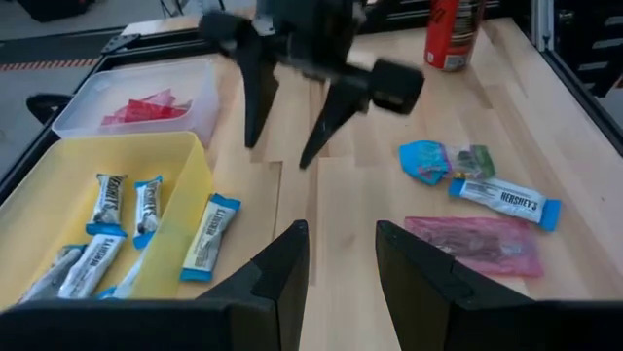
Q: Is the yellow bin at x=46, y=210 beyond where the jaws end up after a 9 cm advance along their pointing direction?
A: yes
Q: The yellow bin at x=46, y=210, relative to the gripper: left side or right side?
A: left
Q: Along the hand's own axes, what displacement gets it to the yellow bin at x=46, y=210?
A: left by 31.7 cm / down by 10.0 cm / forward by 22.4 cm
